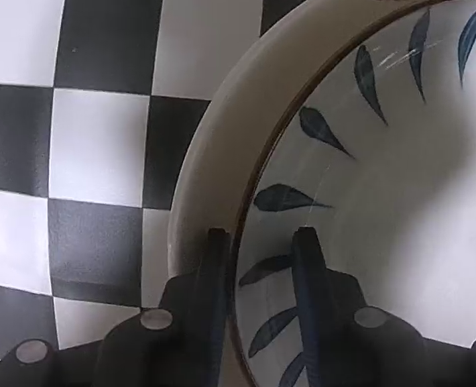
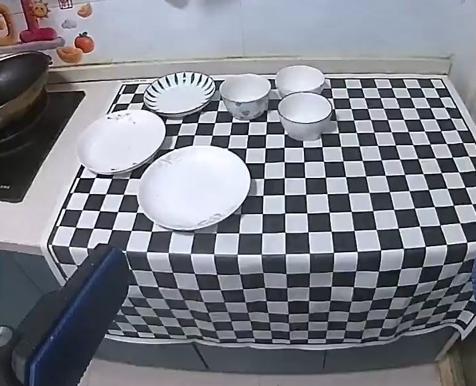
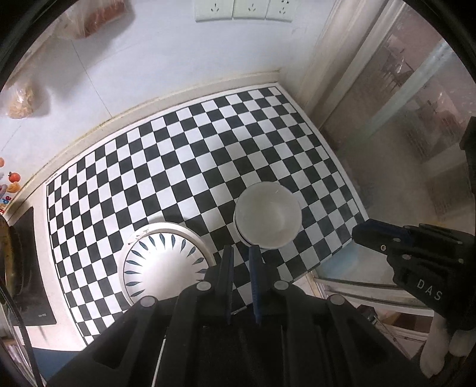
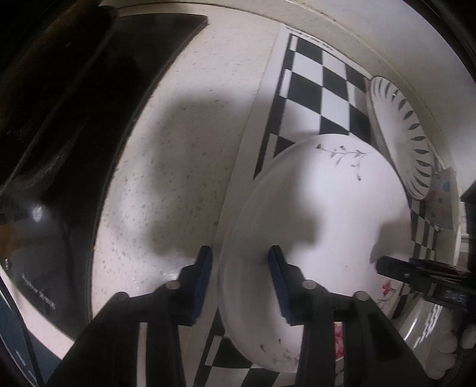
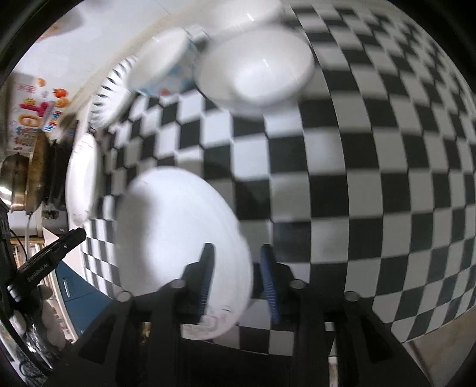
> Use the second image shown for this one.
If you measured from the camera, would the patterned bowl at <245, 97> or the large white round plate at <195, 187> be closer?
The large white round plate
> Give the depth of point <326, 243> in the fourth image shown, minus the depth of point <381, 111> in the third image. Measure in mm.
-204 millimeters
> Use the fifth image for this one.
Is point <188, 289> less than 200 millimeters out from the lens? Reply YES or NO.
YES
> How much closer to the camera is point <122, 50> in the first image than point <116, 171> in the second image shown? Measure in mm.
670 millimeters
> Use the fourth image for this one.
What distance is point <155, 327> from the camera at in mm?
Around 48 millimeters
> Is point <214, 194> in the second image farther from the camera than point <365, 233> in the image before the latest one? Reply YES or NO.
YES
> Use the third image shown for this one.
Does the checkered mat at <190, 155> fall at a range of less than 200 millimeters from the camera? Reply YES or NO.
NO
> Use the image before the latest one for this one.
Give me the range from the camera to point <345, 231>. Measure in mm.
Around 141 millimeters
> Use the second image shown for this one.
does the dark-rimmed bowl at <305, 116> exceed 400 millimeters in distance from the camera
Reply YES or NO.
YES
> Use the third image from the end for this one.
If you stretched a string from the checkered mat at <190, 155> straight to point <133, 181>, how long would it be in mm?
Around 154 millimeters
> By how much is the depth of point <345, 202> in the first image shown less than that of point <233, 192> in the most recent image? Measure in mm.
34 millimeters
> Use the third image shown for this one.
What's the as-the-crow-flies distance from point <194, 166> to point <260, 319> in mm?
Around 392 millimeters
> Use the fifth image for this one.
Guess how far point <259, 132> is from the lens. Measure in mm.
Around 184 millimeters
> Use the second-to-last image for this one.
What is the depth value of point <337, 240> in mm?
Around 141 millimeters
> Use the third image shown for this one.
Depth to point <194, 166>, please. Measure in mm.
Around 417 millimeters
